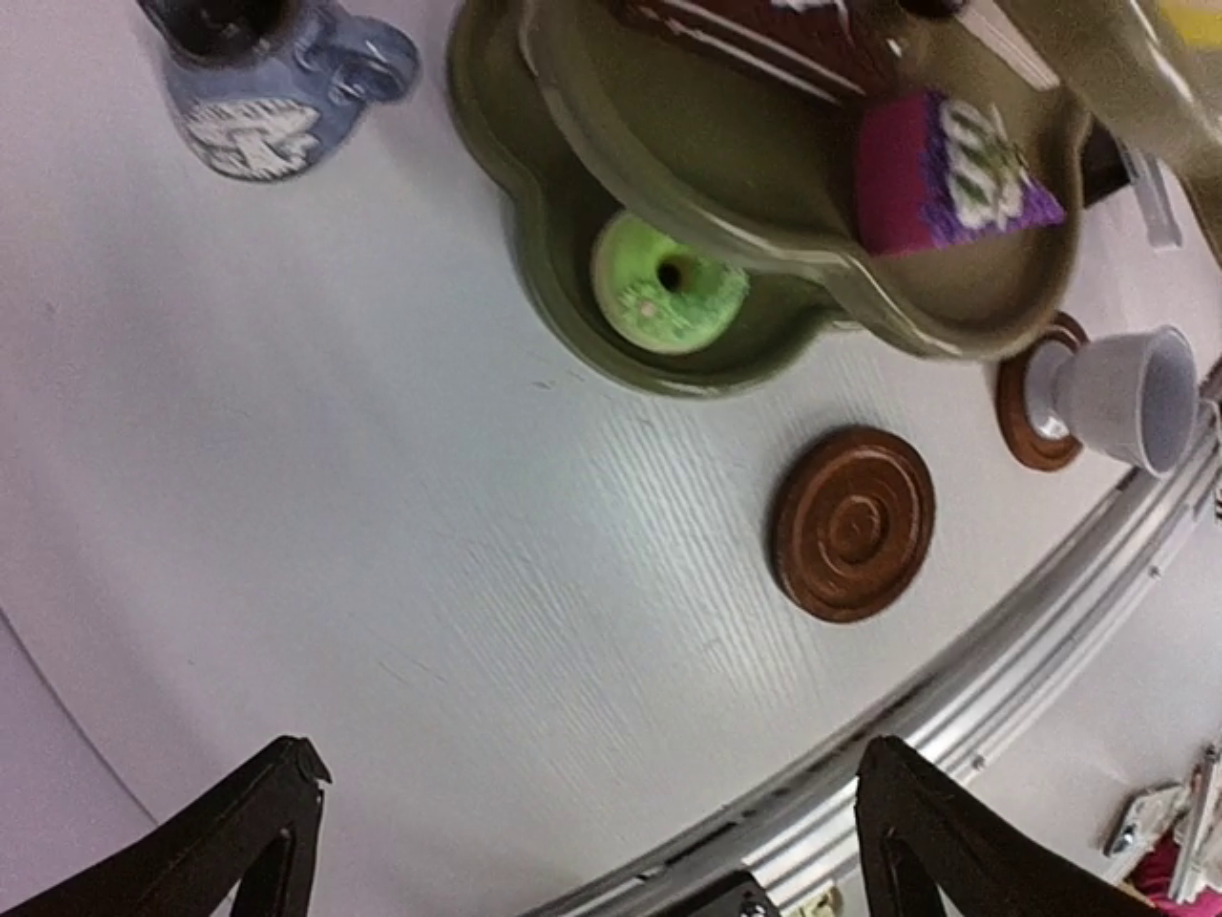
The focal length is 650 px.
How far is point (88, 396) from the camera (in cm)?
24.8
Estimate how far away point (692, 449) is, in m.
0.316
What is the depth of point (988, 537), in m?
0.371
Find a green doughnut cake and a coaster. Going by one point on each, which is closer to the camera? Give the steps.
Green doughnut cake: pixel (669, 297), depth ≈ 26.7 cm
Coaster: pixel (854, 501), depth ≈ 33.3 cm
Comparison: 26.7 < 33.3
Closer: green doughnut cake
